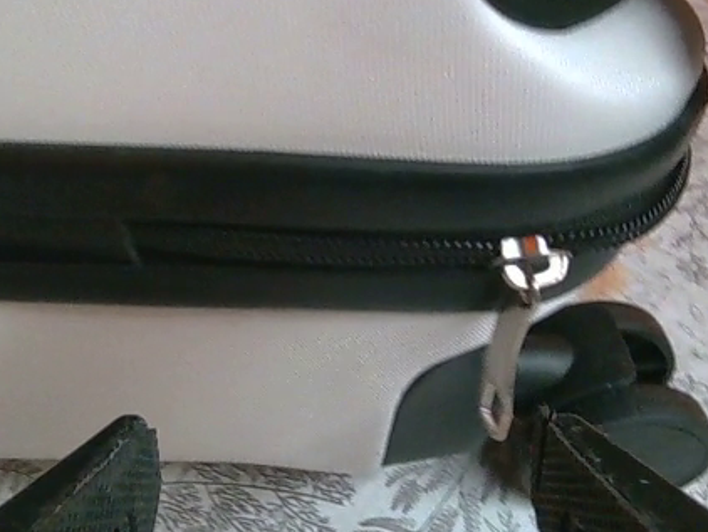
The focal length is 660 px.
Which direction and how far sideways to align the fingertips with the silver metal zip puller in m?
right by 0.033 meters
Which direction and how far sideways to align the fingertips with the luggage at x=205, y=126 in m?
left by 0.022 meters
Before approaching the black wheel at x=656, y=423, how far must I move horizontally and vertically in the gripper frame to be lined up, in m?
right by 0.091 meters; down by 0.064 meters
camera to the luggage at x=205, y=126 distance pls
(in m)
approx. 0.100 meters
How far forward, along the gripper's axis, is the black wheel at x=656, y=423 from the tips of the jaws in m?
approx. 0.072 meters
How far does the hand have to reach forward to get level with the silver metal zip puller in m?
approx. 0.029 meters
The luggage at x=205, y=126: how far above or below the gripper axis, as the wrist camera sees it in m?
up by 0.041 meters
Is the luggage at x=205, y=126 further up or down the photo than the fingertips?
up
